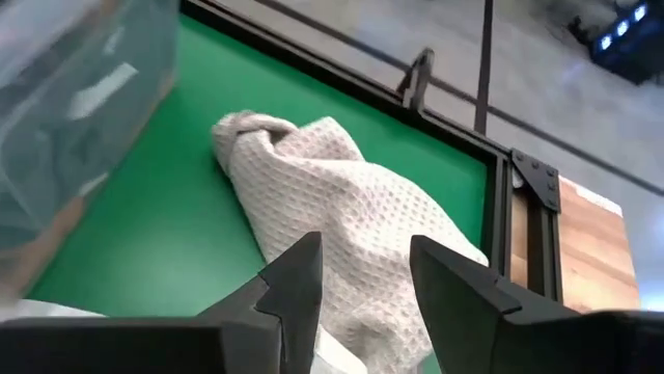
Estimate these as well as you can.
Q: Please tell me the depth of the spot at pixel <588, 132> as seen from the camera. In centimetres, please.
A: ~204.5 centimetres
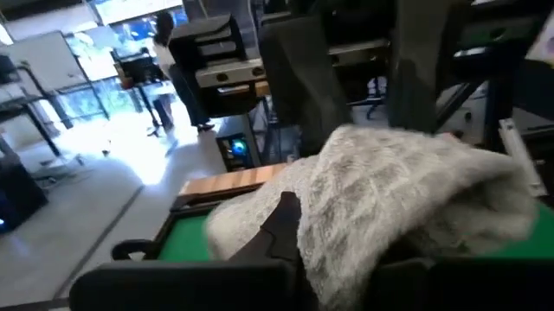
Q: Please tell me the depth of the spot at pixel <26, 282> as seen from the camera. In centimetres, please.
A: ~189.4 centimetres
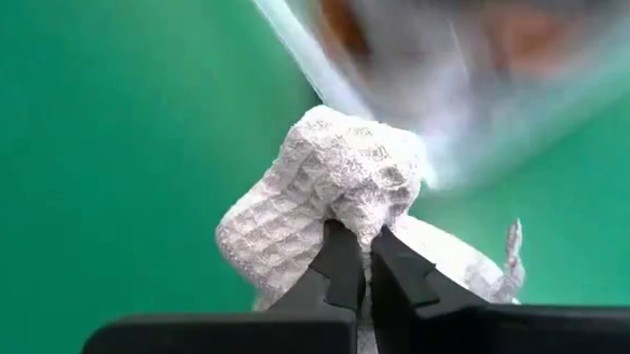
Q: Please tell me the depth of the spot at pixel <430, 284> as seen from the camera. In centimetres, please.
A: ~6.6 centimetres
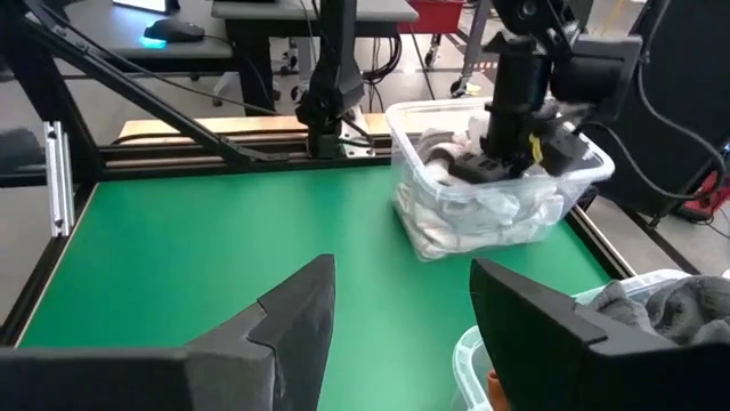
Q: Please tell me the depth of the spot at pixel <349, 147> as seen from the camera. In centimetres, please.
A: ~65.0 centimetres
